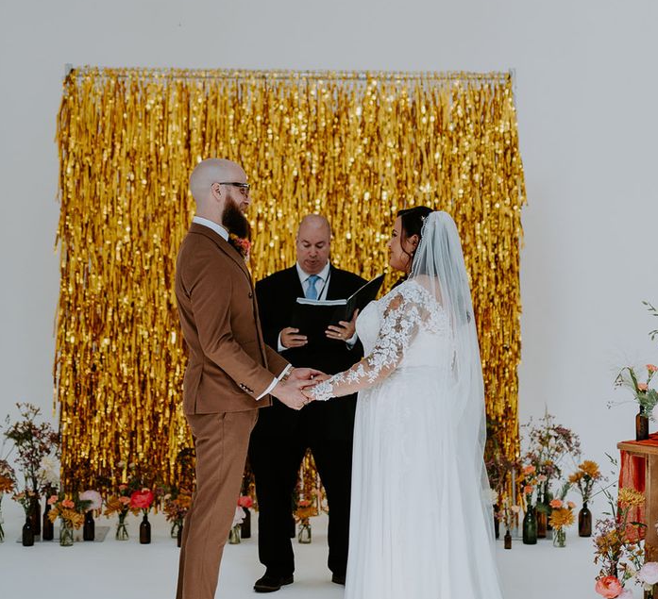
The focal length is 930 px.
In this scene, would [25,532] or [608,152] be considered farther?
[608,152]

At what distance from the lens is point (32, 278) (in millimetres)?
5895

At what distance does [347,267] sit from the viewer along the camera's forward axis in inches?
188

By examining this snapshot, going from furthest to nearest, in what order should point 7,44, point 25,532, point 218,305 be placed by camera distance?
point 7,44
point 25,532
point 218,305

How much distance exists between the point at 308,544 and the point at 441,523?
1.68 meters

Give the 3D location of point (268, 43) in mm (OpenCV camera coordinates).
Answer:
(-378, -1599, 5808)

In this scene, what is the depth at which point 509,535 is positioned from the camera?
4601 mm

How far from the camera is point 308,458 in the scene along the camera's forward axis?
194 inches

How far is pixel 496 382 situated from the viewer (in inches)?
187

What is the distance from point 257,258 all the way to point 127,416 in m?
1.04

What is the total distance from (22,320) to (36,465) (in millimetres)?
1474

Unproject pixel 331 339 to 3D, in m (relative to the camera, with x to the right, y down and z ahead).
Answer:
(0.01, 0.17, 4.02)

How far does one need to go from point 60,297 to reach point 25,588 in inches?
57.0

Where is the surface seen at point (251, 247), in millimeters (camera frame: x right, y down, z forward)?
(-398, -267, 4773)

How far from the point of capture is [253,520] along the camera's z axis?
208 inches

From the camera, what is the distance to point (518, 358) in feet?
15.7

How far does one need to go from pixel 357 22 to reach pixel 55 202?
2.22m

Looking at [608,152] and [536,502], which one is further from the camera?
[608,152]

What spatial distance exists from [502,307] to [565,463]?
3.95ft

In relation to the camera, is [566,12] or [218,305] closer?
[218,305]

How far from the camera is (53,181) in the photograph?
5.82 m

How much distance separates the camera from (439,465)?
3.21m

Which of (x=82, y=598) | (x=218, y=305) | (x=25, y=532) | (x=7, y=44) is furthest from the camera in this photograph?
(x=7, y=44)
